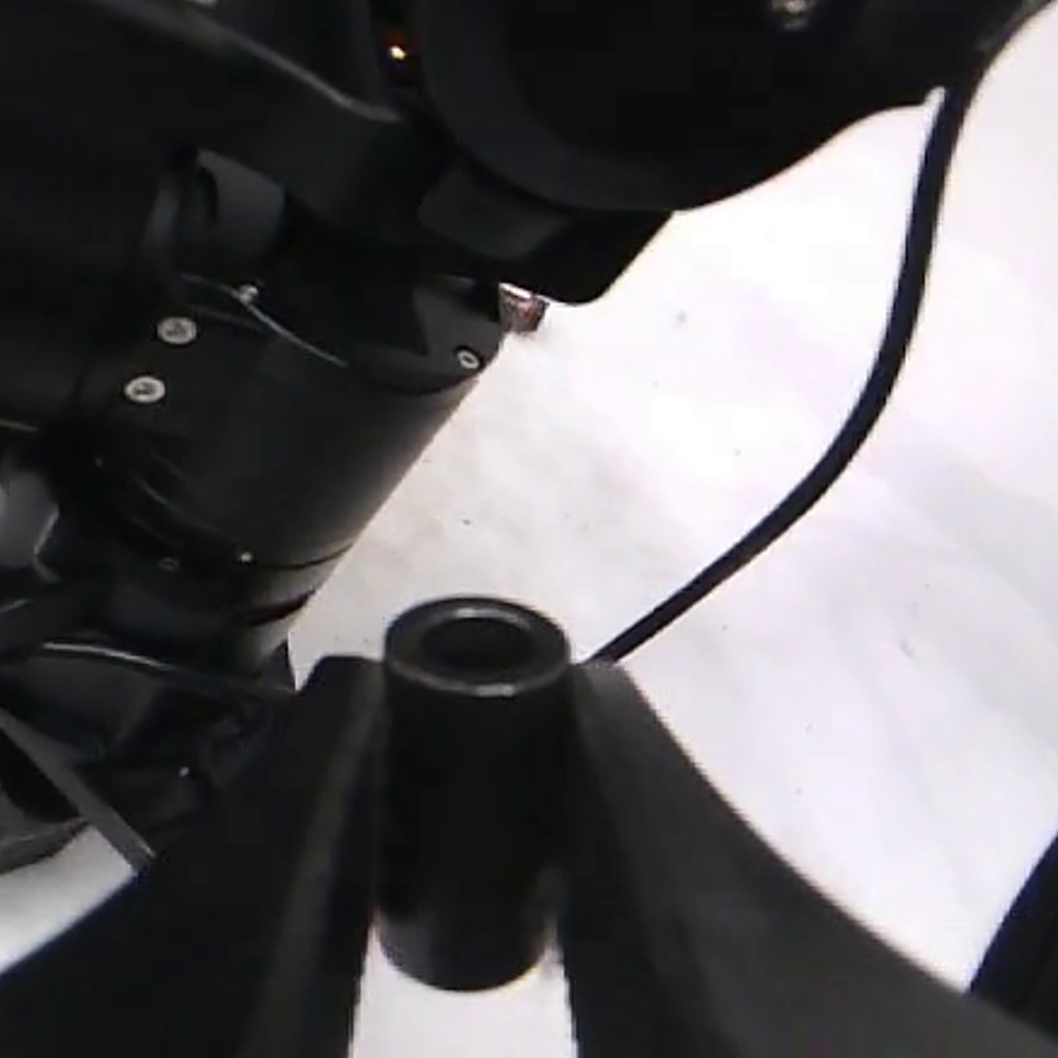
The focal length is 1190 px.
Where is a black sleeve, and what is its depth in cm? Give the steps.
Pixel: (475, 826)
Opposite edges: (472, 991), (479, 597)
Size in the image = √((479 - 472)² + (991 - 597)²) = 394 px
Physical size ≈ 3.7 cm
Depth = focal length × physical size / size in the image = 1190 × 3.7 / 394 = 11.2 cm
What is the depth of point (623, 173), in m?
0.136
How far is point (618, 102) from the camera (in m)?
0.130
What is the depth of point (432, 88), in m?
0.130
